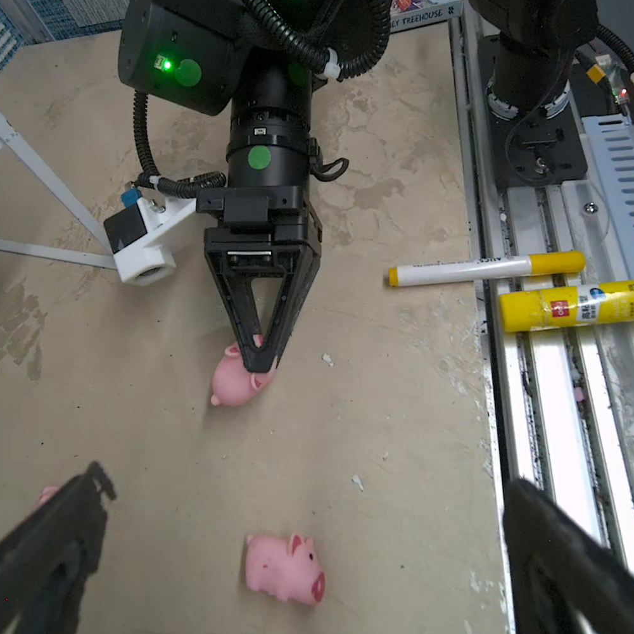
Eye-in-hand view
The pink pig at (283, 565) is at a depth of 23cm.
The physical length of the pink pig at (283, 565) comes to roughly 4cm.
